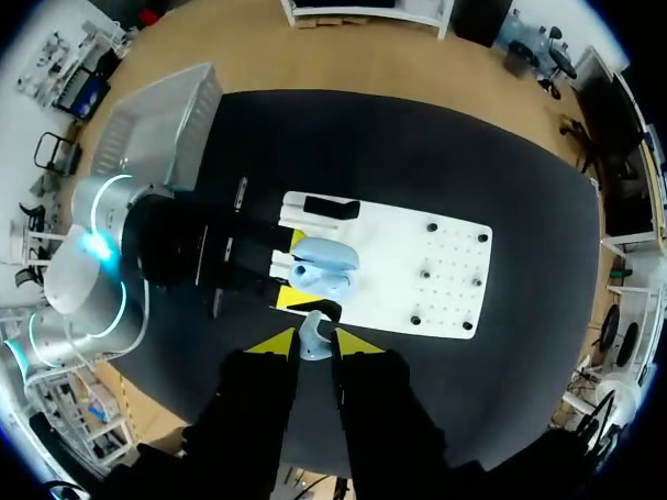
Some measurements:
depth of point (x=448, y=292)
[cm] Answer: The camera is 27.9cm from point (x=448, y=292).
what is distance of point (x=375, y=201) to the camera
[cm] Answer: Looks like 29.9cm.
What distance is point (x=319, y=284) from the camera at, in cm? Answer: That's 16.7cm.
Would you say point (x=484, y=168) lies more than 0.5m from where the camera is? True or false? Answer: False.
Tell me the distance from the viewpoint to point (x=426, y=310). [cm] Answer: That's 28.1cm.
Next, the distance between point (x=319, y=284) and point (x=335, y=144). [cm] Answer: Best guess: 22.4cm.
